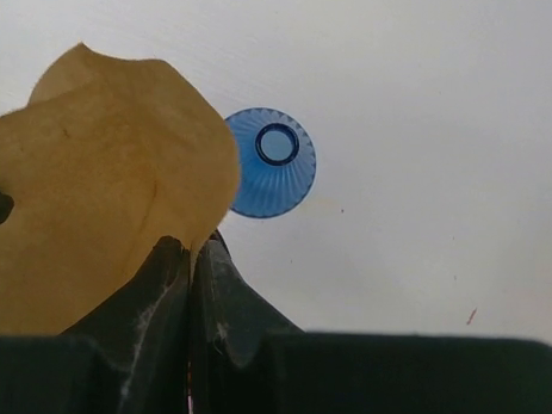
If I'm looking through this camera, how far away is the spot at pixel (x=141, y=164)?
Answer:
Roughly 13.4cm.
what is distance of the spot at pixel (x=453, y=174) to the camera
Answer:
47.3cm.
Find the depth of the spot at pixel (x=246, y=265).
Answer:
I'd estimate 43.5cm.
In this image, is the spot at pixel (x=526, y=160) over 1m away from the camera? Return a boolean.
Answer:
False
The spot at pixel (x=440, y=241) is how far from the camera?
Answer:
It's 46.6cm away.
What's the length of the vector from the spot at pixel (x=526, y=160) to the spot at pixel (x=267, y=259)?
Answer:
They're about 24.6cm apart.
